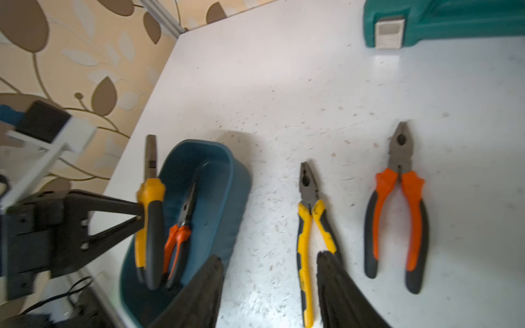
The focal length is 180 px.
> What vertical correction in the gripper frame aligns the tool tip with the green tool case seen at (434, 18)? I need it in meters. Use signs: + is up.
0.13
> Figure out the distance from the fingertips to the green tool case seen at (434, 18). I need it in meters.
0.31
